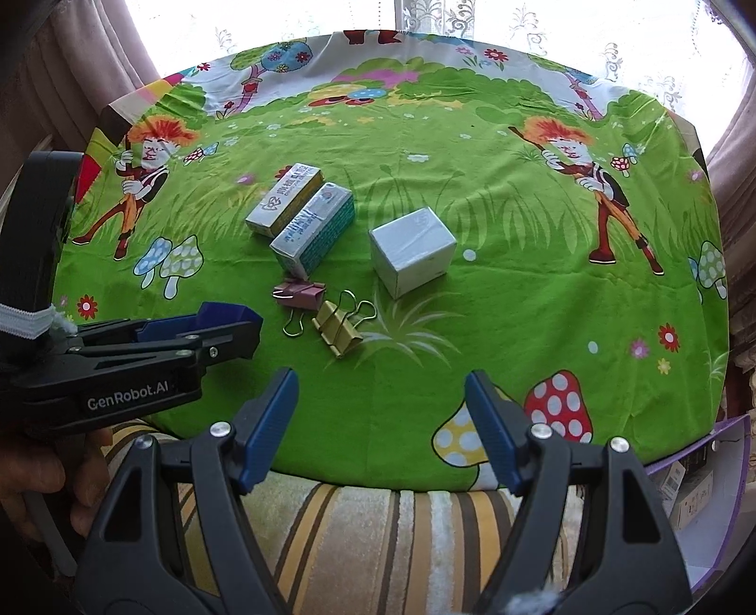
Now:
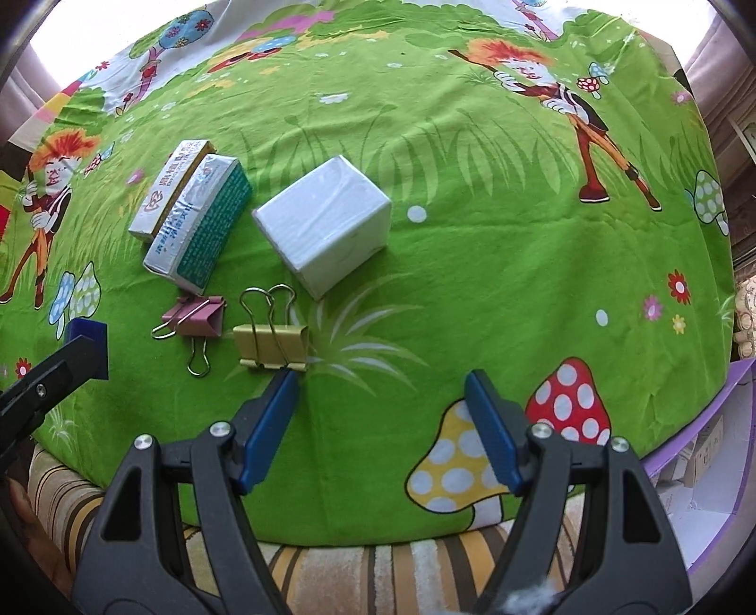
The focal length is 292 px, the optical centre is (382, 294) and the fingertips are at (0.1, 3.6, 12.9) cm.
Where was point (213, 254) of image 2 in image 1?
[322, 253]
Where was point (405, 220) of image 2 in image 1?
[461, 258]
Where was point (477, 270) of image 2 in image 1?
[504, 298]
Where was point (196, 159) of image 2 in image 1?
[311, 181]
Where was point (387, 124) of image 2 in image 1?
[456, 186]
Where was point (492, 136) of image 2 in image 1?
[531, 205]
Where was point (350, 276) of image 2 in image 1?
[420, 287]
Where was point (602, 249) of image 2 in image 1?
[601, 298]
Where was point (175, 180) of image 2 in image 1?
[292, 192]
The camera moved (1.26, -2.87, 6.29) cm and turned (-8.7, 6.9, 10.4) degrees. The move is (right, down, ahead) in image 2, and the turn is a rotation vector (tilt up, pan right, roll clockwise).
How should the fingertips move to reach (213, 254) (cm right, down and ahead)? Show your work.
Match in image 1: (322, 253)
Lens distortion: too large to triangulate
Depth ≈ 13.4 cm
Right of the camera ≈ -8.9 cm
Down from the camera ≈ -2.1 cm
Offset = (right, down, depth) - fingertips = (-8.9, -2.1, 13.4) - (0.1, 3.6, 12.9) = (-9.0, -5.7, 0.5) cm
Between the fingers? no
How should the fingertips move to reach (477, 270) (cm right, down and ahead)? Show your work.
Match in image 1: (504, 298)
Lens distortion: small
Without the rotation = (504, 298) rotated by (8.7, -6.9, -10.4) degrees = (461, 236)
Shift in y = 236 - 270 = -34 px
Pixels from centre = 236 - 294 = -58 px
Depth = (focal length * move down - pixels from centre * move ahead) / shift = (292 * (-2.87) - (-58) * 6.29) / (-34) = (-838.04 - (-364.82)) / (-34) = -473.22 / (-34) = 13.9 cm
Right of the camera ≈ 4.7 cm
Down from the camera ≈ -1.2 cm
Offset = (right, down, depth) - fingertips = (4.7, -1.2, 13.9) - (0.1, 3.6, 12.9) = (4.6, -4.8, 1.0) cm
Between the fingers? no
